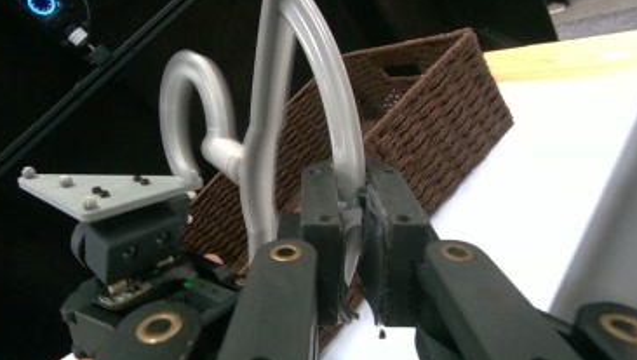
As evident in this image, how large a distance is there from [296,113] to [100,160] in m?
0.955

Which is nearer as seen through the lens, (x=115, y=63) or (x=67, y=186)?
(x=67, y=186)

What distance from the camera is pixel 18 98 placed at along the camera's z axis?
1.104 meters

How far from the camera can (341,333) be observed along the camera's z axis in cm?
35.1

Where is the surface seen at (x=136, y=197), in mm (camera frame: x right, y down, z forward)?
(-87, 8, 181)

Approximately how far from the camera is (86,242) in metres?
0.178

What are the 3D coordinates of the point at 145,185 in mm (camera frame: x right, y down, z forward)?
(-88, 3, 191)

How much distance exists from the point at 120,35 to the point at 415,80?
1058 mm

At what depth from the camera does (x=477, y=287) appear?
0.063 m

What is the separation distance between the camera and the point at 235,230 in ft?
1.818

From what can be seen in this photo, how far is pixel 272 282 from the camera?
2.52 inches

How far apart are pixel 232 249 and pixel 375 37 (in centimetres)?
124.7

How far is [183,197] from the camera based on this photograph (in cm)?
20.1

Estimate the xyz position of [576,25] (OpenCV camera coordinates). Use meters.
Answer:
(1.084, -0.651, 1.568)

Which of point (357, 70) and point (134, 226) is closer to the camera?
point (134, 226)

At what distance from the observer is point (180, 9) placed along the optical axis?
118.6 cm

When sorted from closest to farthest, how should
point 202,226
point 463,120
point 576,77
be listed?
point 463,120
point 576,77
point 202,226

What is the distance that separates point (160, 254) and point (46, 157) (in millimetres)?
1235

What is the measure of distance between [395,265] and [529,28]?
1.389 metres

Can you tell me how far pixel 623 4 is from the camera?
1.456 meters

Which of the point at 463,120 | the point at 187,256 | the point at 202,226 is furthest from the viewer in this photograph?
the point at 202,226

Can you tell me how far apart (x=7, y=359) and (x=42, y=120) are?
0.803m

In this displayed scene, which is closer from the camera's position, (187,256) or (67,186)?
(67,186)
